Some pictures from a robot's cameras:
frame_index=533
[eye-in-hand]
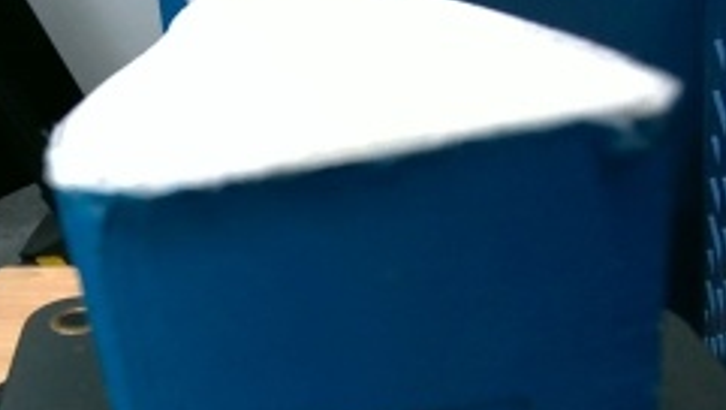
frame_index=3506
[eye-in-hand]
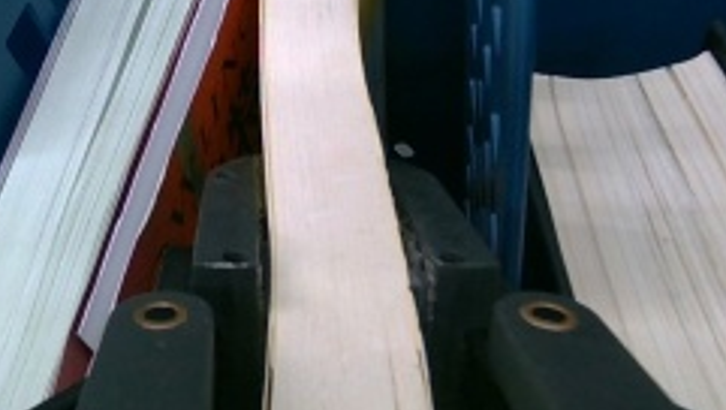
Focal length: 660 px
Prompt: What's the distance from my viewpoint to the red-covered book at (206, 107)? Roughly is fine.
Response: About 10 cm.

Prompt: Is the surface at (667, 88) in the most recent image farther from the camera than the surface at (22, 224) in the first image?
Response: Nope.

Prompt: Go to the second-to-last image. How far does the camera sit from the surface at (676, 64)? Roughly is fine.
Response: About 23 cm.

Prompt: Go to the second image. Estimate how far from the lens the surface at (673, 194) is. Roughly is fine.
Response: About 12 cm.

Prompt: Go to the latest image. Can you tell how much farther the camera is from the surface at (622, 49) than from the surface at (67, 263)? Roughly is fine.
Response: About 10 cm.

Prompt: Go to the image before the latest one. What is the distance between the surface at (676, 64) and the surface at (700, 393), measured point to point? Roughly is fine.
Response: About 18 cm.

